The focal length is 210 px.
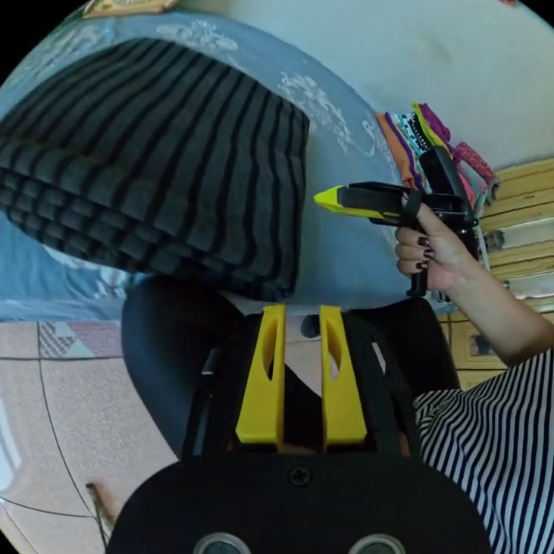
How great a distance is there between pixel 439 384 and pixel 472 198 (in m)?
1.306

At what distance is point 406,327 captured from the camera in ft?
1.938

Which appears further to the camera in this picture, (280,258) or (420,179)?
(420,179)

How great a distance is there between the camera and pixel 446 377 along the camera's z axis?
41.4 cm

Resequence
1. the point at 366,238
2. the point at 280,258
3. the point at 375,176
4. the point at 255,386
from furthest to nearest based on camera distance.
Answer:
the point at 375,176 > the point at 366,238 > the point at 280,258 > the point at 255,386

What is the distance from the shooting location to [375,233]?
54.6cm

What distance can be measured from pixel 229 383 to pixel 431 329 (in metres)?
0.712

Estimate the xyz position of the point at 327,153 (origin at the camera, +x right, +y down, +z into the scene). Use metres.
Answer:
(0.127, -0.340, 0.526)

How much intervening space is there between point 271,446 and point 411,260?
0.775ft

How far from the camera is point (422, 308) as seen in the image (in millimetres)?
613

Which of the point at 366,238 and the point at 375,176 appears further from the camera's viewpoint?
the point at 375,176

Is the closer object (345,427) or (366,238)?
(345,427)

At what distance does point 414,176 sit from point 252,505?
45.62 inches

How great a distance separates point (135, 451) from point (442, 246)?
1.074 meters

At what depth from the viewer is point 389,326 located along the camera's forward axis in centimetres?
61.8

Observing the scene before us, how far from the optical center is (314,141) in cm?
50.5

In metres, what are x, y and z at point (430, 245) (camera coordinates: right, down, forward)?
(0.164, -0.040, 0.196)

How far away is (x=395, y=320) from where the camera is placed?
0.617 metres

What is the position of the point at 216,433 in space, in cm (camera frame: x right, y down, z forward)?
(-2.1, 4.9, 5.6)

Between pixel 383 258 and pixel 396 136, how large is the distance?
0.803 meters

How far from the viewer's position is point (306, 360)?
1.036 m

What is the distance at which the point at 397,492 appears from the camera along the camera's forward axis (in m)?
0.029

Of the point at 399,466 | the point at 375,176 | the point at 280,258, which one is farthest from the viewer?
the point at 375,176
